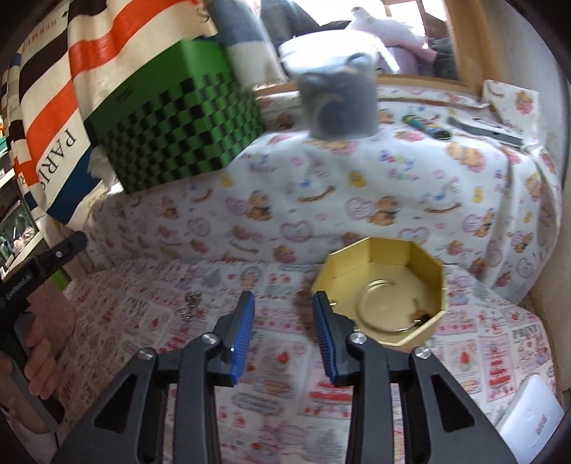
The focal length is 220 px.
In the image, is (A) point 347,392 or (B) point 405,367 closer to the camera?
(B) point 405,367

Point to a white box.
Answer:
(532,425)

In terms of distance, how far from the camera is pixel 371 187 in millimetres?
186

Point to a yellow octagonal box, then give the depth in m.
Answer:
[384,307], 0.192 m

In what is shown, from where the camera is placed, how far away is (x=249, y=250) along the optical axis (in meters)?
0.284

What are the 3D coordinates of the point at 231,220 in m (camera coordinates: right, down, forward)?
(-0.063, -0.024, 0.257)

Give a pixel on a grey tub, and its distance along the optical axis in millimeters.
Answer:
[339, 104], 161 millimeters

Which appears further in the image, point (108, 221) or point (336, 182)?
point (108, 221)

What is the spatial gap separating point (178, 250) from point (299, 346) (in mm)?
245

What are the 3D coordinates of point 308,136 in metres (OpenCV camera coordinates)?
(0.025, -0.106, 0.203)

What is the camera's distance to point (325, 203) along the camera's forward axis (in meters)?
0.214

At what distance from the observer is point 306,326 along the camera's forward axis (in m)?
0.202

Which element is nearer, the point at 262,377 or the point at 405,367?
the point at 405,367

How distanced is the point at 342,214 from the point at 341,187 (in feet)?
0.101

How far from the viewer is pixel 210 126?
6.36 inches

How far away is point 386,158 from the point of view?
6.34 inches

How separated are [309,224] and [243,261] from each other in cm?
12.0

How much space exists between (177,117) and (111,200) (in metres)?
0.250

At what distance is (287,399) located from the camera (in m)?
0.146

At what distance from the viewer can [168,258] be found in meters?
0.343
